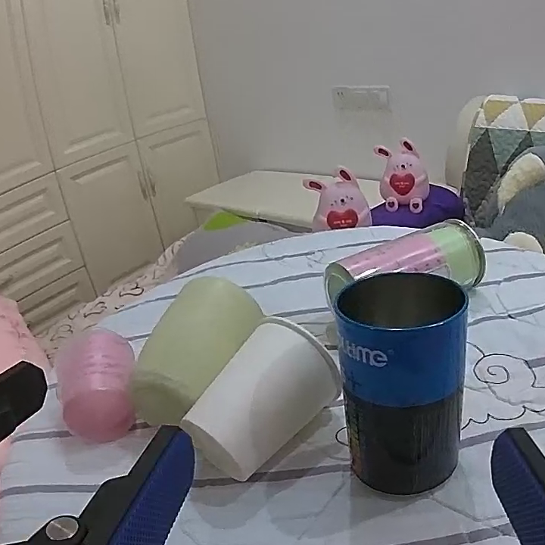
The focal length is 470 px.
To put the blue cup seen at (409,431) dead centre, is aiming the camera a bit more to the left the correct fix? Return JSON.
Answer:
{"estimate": "no"}
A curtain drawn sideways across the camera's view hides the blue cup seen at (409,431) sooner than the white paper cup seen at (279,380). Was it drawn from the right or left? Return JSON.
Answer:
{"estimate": "right"}
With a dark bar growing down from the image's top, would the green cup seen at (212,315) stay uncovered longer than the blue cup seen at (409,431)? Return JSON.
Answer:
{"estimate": "no"}
